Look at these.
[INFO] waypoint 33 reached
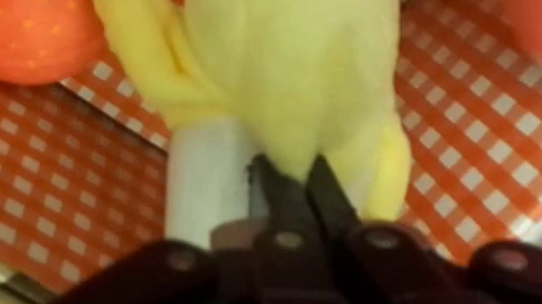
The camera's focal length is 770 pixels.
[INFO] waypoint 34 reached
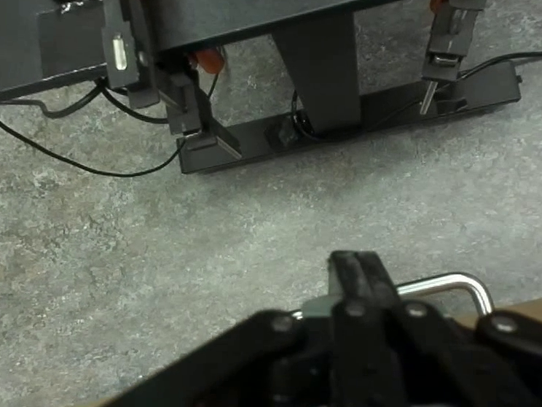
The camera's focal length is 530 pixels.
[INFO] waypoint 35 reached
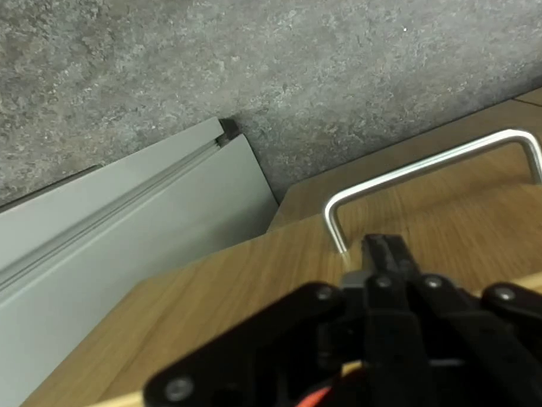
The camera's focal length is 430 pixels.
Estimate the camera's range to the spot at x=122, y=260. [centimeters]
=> Around 45.2 centimeters
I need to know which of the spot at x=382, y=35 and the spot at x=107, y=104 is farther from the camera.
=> The spot at x=107, y=104
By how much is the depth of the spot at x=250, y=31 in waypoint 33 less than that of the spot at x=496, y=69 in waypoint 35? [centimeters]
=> 68.0 centimeters
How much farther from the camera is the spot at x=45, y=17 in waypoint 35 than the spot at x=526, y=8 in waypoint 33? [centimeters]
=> 82.8 centimeters
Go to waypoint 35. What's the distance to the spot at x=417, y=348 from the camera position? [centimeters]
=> Around 9.0 centimeters
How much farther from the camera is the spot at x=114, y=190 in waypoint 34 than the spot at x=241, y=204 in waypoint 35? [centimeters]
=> 31.3 centimeters
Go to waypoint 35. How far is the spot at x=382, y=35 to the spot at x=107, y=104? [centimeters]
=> Around 64.7 centimeters
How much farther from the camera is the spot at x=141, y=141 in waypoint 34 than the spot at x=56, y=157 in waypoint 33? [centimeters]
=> 87.4 centimeters
